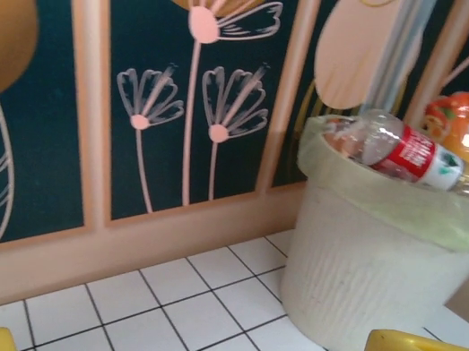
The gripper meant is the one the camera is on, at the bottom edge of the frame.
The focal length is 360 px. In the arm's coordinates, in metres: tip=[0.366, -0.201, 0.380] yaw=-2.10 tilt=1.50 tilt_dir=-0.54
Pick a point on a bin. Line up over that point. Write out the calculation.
Bin: at (366, 269)
Spot straight below the gripper: below the picture
Error right in the picture ≈ 0.241 m
Error up in the picture ≈ 0.279 m
Picture right, in the arm's axes = (cos(yaw), sin(yaw)) = (cos(-2.10), sin(-2.10)) = (-0.505, -0.863)
Picture up, in the arm's axes = (-sin(yaw), cos(yaw)) = (0.863, -0.505)
Move = error right × picture right + error up × picture up = 0.241 × (-0.505, -0.863) + 0.279 × (0.863, -0.505) = (0.119, -0.349) m
Goal = tip + move = (0.366, -0.201) + (0.119, -0.349) = (0.485, -0.550) m
Length of the move = √(0.119² + (-0.349)²) = 0.369 m
Lined up before moving (within 0.02 m)? 0.369 ≥ 0.02, so no
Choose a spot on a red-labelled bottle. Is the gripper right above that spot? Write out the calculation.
Red-labelled bottle: at (412, 151)
Spot straight below the gripper: below the picture
Error right in the picture ≈ 0.266 m
Error up in the picture ≈ 0.329 m
Picture right, in the arm's axes = (cos(yaw), sin(yaw)) = (cos(-2.10), sin(-2.10)) = (-0.505, -0.863)
Picture up, in the arm's axes = (-sin(yaw), cos(yaw)) = (0.863, -0.505)
Move = error right × picture right + error up × picture up = 0.266 × (-0.505, -0.863) + 0.329 × (0.863, -0.505) = (0.150, -0.396) m
Goal = tip + move = (0.366, -0.201) + (0.150, -0.396) = (0.516, -0.597) m
Length of the move = √(0.150² + (-0.396)²) = 0.423 m
Lined up (within 0.02 m)? 0.423 ≥ 0.02, so no
